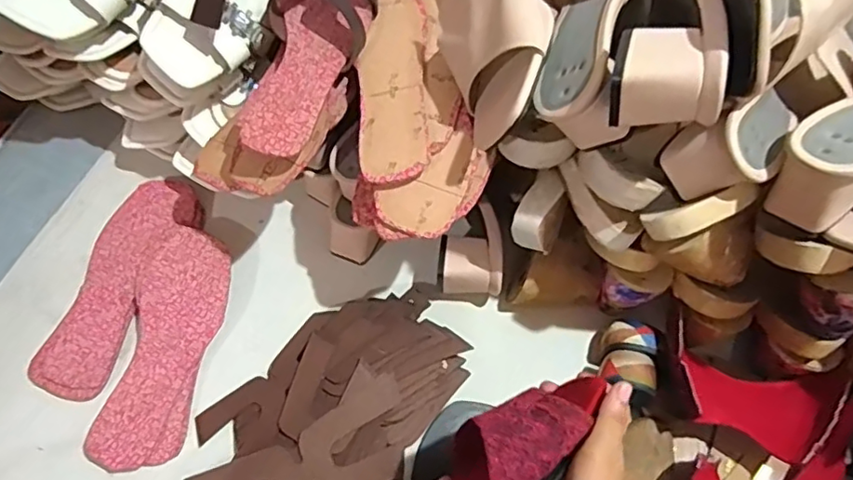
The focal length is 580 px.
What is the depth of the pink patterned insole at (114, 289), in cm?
59.7
